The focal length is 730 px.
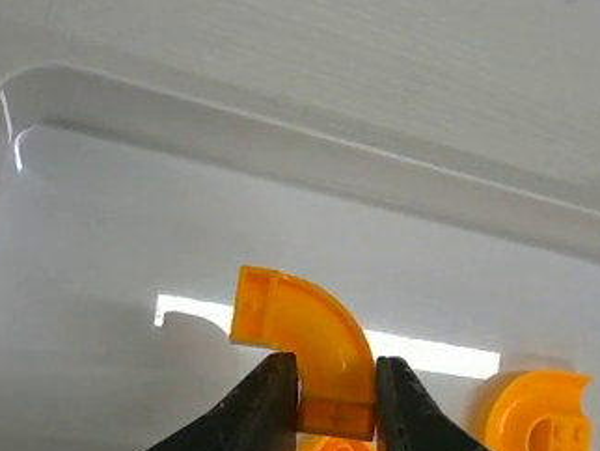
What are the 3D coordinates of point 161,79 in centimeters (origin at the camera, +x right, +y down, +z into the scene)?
(-3.9, -4.1, 21.7)

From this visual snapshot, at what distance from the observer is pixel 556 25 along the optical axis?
266mm

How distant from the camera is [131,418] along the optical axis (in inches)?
7.62

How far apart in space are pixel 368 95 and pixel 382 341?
0.257 ft

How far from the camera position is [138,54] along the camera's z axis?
216 millimetres

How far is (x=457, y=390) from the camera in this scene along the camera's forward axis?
0.222 m

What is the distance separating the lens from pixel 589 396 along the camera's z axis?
0.236 m

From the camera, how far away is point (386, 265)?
22.3 centimetres

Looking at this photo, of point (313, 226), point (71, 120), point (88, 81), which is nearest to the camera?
point (88, 81)

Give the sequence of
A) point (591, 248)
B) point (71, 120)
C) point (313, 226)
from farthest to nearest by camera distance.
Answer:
point (591, 248) > point (313, 226) > point (71, 120)

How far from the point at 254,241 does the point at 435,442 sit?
0.126 meters

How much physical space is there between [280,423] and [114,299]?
0.085 metres

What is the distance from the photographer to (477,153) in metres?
0.244

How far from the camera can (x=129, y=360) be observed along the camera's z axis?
0.197 m

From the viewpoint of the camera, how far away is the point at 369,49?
0.787ft

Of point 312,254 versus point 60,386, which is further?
point 312,254

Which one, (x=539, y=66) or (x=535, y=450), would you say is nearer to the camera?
(x=535, y=450)

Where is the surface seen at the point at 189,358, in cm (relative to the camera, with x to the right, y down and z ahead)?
(-3.0, 3.7, 20.1)

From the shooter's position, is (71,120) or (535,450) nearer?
(71,120)

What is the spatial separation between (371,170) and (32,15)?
101 millimetres

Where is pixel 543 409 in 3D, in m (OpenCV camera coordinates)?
(0.077, 0.058, 0.220)

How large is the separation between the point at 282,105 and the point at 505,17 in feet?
0.304

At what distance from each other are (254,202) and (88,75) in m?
0.060
